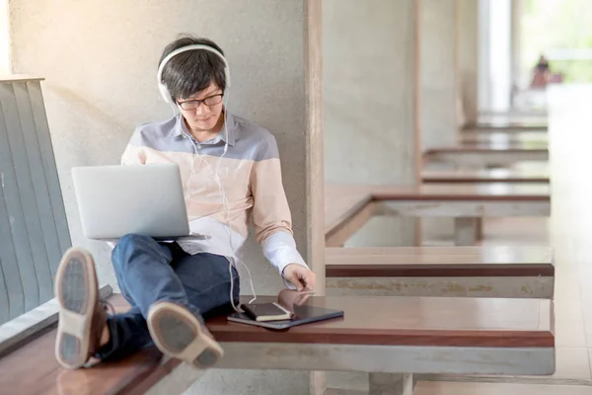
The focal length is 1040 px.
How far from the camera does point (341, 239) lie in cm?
542

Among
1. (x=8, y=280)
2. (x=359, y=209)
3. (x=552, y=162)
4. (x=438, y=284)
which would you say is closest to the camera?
(x=8, y=280)

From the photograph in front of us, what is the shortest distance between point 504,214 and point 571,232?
6.13 feet

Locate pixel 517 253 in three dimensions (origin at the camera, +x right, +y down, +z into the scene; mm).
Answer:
(994, 250, 4645)

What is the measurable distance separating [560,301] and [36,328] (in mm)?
3258

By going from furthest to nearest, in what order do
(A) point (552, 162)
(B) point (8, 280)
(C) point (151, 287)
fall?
1. (A) point (552, 162)
2. (B) point (8, 280)
3. (C) point (151, 287)

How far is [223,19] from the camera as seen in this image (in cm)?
346

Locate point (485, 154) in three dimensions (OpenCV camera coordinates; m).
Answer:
(1.61, -0.36, 8.78)

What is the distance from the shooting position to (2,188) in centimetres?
317

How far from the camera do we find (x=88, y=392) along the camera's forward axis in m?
2.41

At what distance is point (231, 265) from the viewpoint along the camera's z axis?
3168mm

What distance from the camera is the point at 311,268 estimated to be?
11.9 feet

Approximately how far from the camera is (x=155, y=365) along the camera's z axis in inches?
104

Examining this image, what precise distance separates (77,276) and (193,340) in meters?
0.33

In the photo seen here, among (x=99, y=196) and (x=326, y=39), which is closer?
(x=99, y=196)

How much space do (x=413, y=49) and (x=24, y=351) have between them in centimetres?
467

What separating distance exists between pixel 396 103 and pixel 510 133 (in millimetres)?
4488

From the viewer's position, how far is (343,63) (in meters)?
7.00

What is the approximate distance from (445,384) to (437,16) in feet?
20.8

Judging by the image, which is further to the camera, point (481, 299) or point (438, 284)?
point (438, 284)

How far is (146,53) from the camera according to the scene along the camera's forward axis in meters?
3.51

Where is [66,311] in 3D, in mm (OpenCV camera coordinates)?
(-569, 283, 2566)

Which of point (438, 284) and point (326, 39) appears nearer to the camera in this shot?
point (438, 284)
